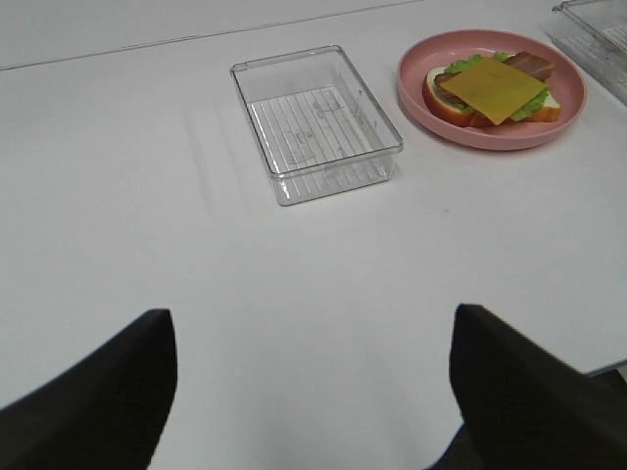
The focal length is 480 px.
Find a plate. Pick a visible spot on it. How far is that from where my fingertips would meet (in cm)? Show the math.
Where the fingertips would meet: at (311, 340), depth ≈ 12.1 cm
Plate: at (441, 49), depth ≈ 62.5 cm
Forward = object depth − fingertip depth = 62.5 − 12.1 = 50.4 cm
Right of the fingertips ≈ 16.6 cm
Down from the fingertips ≈ -24.3 cm
Distance = √(forward² + right² + down²) = √(50.4² + 16.6² + (-24.3)²) = 58.4 cm
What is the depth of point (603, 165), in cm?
50.7
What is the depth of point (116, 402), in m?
0.087
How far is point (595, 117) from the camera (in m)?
0.558
